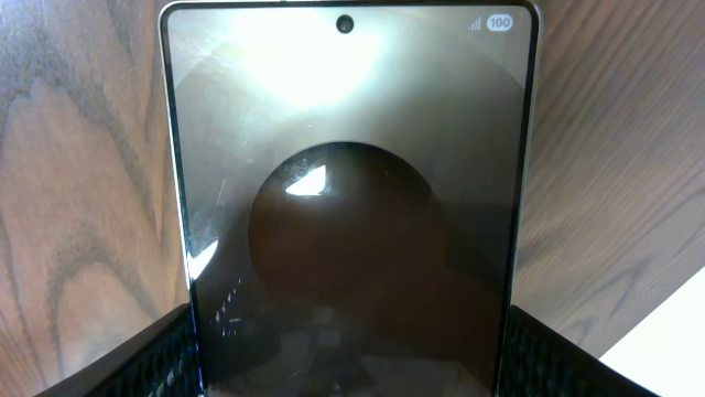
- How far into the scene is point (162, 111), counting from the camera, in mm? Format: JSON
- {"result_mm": 170}
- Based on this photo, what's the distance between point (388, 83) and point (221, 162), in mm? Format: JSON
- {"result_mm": 42}
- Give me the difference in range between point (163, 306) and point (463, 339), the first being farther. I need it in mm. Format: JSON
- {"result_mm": 163}
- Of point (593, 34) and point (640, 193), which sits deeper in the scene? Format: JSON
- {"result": "point (640, 193)"}
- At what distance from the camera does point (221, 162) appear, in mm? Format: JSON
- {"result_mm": 83}
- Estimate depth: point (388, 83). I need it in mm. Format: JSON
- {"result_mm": 79}
